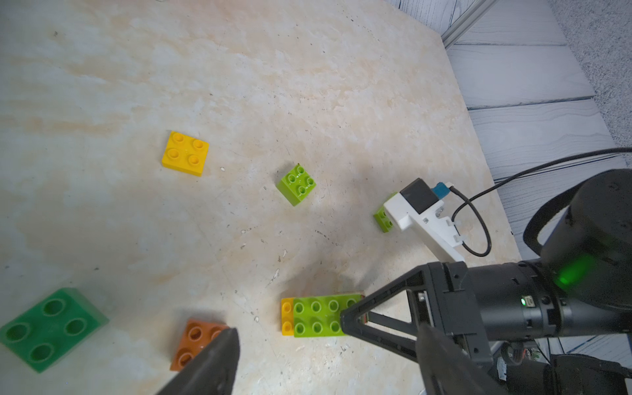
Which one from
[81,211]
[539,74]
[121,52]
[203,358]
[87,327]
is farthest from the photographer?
[539,74]

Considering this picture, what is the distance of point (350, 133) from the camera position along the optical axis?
0.343 meters

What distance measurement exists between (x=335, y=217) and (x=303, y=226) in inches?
1.92

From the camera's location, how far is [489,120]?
1.968 feet

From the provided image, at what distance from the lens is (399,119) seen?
0.428 meters

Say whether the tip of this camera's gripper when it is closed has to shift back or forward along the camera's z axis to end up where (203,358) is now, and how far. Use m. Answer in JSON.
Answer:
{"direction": "back", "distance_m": 0.023}

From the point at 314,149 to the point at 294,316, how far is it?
0.628 ft

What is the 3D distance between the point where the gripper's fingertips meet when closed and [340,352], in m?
0.176

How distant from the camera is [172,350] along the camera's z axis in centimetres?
17.0

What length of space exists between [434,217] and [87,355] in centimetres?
28.3

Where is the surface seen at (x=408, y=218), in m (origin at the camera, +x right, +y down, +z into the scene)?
(0.081, 0.008, 0.212)

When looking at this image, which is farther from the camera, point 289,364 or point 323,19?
point 323,19

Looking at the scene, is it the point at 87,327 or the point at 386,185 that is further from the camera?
the point at 386,185

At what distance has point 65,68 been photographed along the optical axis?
0.180 m

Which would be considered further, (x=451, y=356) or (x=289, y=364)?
(x=289, y=364)

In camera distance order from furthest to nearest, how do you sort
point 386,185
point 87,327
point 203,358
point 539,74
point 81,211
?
1. point 539,74
2. point 386,185
3. point 81,211
4. point 87,327
5. point 203,358

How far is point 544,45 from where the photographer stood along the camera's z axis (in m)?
0.512

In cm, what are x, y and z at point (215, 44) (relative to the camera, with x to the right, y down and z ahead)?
(-12.8, -18.0, 25.9)

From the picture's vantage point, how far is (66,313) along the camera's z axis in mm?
135

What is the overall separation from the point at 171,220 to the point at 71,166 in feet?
0.245

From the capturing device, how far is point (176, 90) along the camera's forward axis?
0.222 m

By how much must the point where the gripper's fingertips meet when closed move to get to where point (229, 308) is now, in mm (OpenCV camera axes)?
(-84, 32, 102)

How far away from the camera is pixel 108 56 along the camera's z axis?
0.651 ft

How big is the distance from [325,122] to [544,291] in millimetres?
284

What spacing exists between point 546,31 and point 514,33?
6.2 centimetres

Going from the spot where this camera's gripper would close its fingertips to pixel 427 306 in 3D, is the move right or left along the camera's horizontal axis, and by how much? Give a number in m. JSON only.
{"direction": "right", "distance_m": 0.073}

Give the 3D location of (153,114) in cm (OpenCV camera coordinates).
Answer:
(-15.9, -8.2, 20.5)
